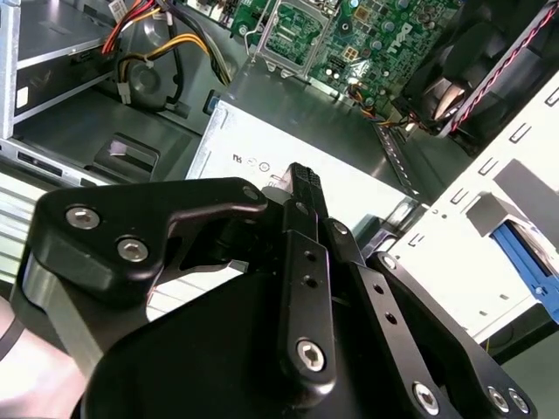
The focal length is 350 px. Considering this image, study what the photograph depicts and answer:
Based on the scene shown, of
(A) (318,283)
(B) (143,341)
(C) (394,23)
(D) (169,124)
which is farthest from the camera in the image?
(D) (169,124)

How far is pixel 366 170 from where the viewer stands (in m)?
0.22

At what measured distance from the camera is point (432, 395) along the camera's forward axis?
6.5 centimetres

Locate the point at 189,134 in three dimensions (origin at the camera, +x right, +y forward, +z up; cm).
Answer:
(-9.1, 35.3, 7.5)

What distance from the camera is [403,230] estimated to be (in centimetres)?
22.2

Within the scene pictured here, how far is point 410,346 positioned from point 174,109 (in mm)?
331

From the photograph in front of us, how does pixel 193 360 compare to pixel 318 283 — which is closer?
pixel 193 360

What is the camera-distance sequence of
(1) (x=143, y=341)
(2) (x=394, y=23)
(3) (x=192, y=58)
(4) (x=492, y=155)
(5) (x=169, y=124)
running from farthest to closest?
(5) (x=169, y=124), (3) (x=192, y=58), (2) (x=394, y=23), (4) (x=492, y=155), (1) (x=143, y=341)

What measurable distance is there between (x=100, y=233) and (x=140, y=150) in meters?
0.16

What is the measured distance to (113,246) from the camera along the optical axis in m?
0.07

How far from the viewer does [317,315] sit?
7.3 cm

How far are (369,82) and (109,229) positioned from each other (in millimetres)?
295

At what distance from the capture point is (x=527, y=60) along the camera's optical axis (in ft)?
0.56

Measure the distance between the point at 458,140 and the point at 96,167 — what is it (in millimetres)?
221

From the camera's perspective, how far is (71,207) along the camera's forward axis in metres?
0.07

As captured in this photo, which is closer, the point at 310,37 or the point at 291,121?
the point at 291,121

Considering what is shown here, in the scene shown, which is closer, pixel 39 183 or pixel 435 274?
pixel 39 183

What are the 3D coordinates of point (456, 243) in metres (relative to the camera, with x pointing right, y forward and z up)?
(0.226, 0.436, -0.046)

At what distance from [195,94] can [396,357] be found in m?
0.32

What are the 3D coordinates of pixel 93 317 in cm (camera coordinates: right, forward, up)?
(-3.5, 6.5, -2.1)

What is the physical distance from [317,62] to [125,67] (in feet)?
0.58

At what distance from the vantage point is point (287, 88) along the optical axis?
278 millimetres

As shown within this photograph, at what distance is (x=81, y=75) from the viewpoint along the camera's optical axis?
0.27 metres
